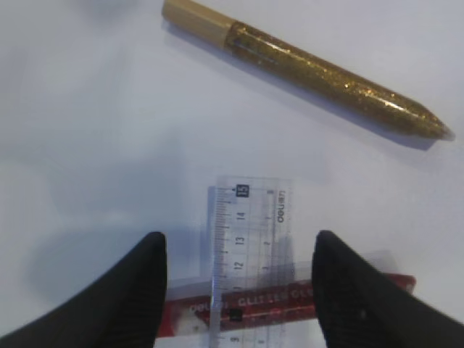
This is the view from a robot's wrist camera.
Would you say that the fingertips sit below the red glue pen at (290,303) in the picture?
No.
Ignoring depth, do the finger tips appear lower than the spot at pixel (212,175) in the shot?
Yes.
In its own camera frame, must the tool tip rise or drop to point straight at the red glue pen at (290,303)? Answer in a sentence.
From the wrist cam's viewpoint, getting the tool on the red glue pen at (290,303) means going down.
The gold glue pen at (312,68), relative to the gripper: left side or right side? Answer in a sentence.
The gold glue pen at (312,68) is positioned to the gripper's right.
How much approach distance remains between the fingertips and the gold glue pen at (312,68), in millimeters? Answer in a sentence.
Depth-wise, along the approach, the gold glue pen at (312,68) lies in front of the fingers by 52 millimeters.
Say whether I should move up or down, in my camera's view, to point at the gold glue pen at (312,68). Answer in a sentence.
Seen from the hand camera, aiming at the gold glue pen at (312,68) calls for a shift up.
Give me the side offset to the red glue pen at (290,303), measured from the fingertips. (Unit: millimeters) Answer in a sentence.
With respect to the gripper tips, the lateral displacement of the red glue pen at (290,303) is 21 millimeters right.
